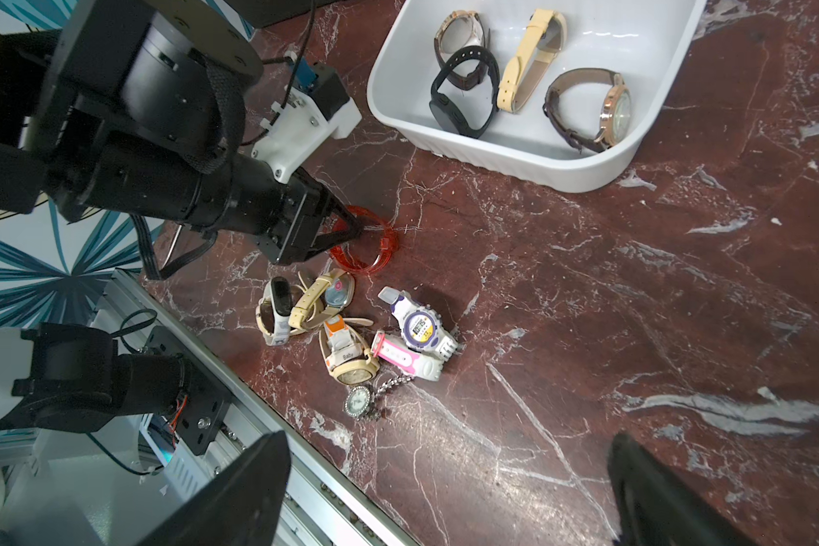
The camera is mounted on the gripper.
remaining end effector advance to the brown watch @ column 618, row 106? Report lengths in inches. 7.7 inches.
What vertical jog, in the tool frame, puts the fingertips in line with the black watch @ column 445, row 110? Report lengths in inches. Up: 2.7 inches.
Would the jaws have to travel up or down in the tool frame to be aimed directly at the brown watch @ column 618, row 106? Up.
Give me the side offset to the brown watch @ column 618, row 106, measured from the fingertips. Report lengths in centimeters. Right: 12.5 centimeters.
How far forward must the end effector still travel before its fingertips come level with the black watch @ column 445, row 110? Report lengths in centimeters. 25.7 centimeters.
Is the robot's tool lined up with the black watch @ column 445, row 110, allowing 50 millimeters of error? No.
